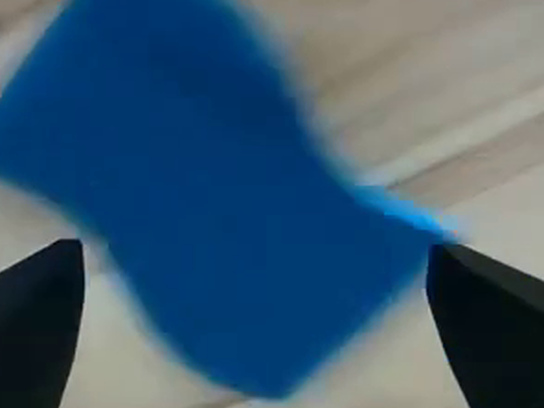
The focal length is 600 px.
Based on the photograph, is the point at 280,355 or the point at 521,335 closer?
the point at 521,335

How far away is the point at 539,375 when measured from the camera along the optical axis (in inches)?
3.27

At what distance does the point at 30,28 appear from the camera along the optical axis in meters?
0.133

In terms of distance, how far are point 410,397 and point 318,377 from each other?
1.24 inches

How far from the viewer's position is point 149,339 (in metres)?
0.171

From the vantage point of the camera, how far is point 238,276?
16.0 centimetres

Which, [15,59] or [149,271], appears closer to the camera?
[15,59]

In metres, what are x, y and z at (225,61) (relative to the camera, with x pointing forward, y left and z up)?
(0.138, 0.011, 0.034)

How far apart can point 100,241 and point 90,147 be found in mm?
27

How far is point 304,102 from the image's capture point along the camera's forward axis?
0.149m

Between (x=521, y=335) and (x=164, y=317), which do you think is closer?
(x=521, y=335)

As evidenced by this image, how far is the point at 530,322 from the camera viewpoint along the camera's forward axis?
3.31 inches

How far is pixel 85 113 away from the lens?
0.138m

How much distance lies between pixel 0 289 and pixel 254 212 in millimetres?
82

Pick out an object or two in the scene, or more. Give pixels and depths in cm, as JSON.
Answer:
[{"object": "blue sponge", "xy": [199, 238], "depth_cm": 15.3}]

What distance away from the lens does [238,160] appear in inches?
5.78

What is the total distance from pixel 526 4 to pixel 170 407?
0.487 ft

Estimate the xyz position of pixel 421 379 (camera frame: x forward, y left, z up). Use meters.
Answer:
(0.192, -0.045, -0.054)
